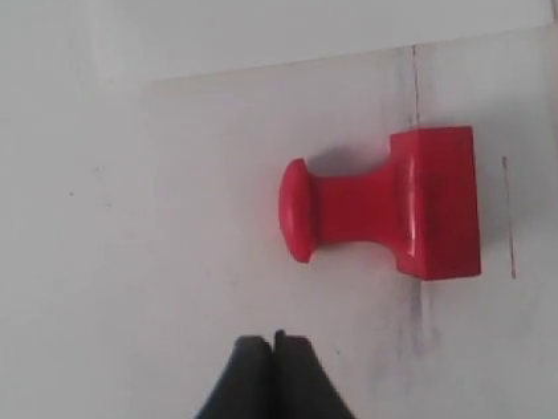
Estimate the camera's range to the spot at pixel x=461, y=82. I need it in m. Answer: It's about 0.205m away.
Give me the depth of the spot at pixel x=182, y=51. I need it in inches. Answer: I'd estimate 7.1in.
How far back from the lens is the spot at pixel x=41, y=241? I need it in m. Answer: Looks like 0.168m.
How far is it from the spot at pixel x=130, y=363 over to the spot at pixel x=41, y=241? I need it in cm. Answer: The distance is about 4.0cm.
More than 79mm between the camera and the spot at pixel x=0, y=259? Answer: yes
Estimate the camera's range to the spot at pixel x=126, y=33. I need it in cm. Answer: The camera is 17.5cm from the spot at pixel x=126, y=33.
